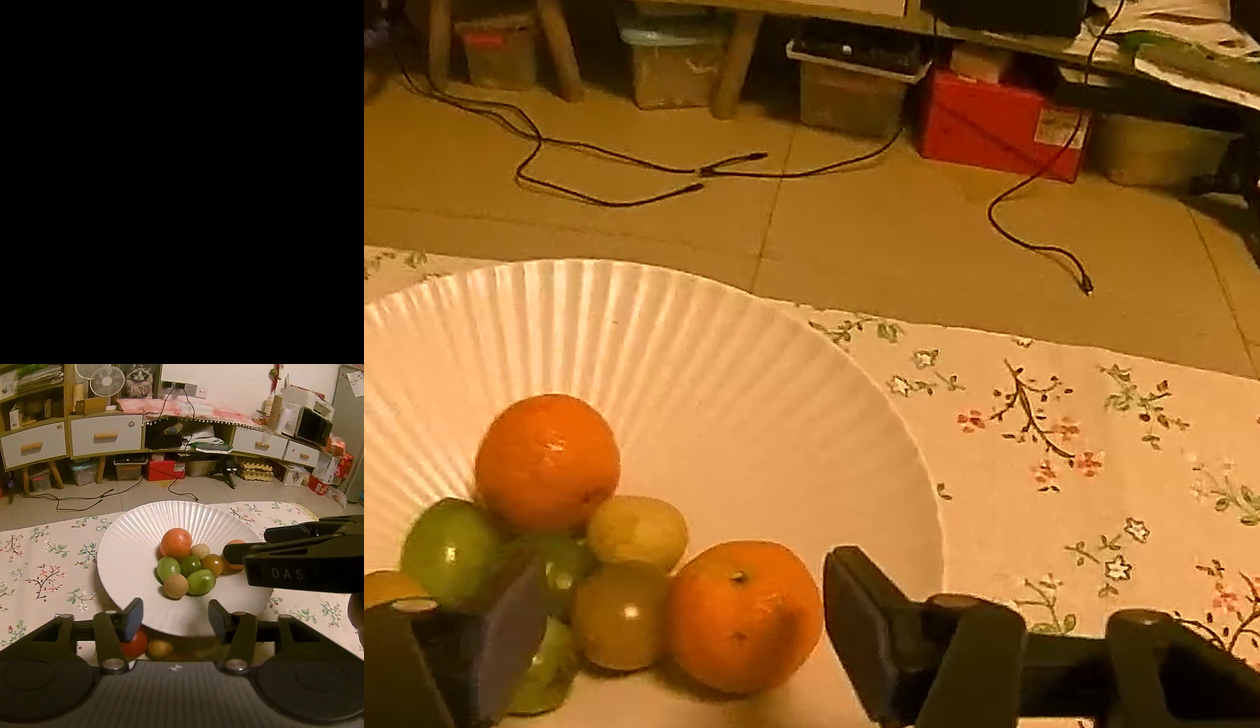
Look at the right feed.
<question>Work out how far the white ribbed plate seen at (576,305) is from the surface at (1047,397). Give it in centimetres.</question>
<answer>17.4</answer>
<question>hey which is further back, the surface at (1028,296) or the white ribbed plate seen at (576,305)</question>
<answer>surface at (1028,296)</answer>
<question>Let me know how far beyond the surface at (872,439) the surface at (374,261) sits along the viewing direction. Give it in centimetres.</question>
<answer>8.5</answer>
<question>How far off is the surface at (858,485) from whoever took this picture, in centimetres?</question>
<answer>23.5</answer>
<question>Which is closer to the camera if you compare the surface at (850,417) and the surface at (1218,29)?</question>
<answer>surface at (850,417)</answer>
<question>Distance from camera to the surface at (1047,397): does it exceed 48 cm?</question>
<answer>no</answer>
